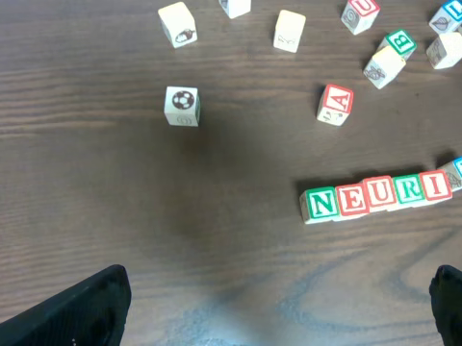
Prompt: Sorting the cube seen at (182, 104) and the green-lettered block seen at (317, 200) by pixel x in descending order, which comes first, the green-lettered block seen at (317, 200) or the cube seen at (182, 104)?
Options: the green-lettered block | the cube
Response: the green-lettered block

Prompt: With only rightward moves allowed in the camera's view, which of the cube seen at (182, 104) or the green-lettered block seen at (317, 200) should be moved to close the gap between them?
Options: the cube | the green-lettered block
Response: the cube

Prompt: After applying np.flipud to the image, which would appear lower, the green-lettered block seen at (317, 200) or the cube seen at (182, 104)?
Options: the green-lettered block | the cube
Response: the cube

